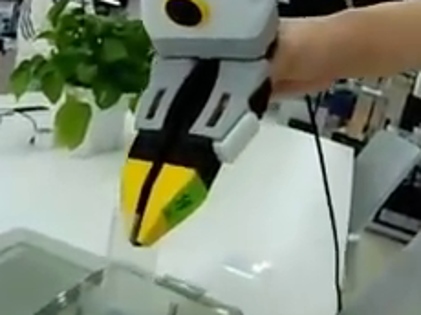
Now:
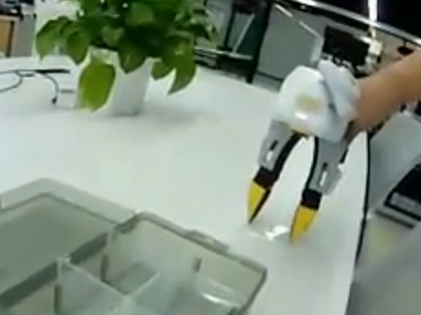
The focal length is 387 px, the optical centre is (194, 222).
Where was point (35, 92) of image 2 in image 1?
[14, 132]
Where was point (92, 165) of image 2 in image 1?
[69, 209]
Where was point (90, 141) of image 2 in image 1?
[68, 183]
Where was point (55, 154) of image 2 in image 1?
[33, 198]
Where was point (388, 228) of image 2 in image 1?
[380, 244]
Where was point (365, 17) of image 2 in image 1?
hidden
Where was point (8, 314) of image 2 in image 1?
out of view
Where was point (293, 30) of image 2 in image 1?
hidden
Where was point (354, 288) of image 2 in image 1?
out of view
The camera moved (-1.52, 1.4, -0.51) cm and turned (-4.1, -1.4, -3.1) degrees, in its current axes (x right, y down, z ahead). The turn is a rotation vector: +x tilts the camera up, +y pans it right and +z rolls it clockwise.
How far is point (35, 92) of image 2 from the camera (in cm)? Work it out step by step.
Match in image 1: (14, 132)
Lens distortion: too large to triangulate
Depth by eye ≈ 79.0 cm
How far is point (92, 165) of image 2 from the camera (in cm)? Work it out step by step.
Match in image 1: (69, 209)
Lens distortion: too large to triangulate
Depth by eye ≈ 50.0 cm
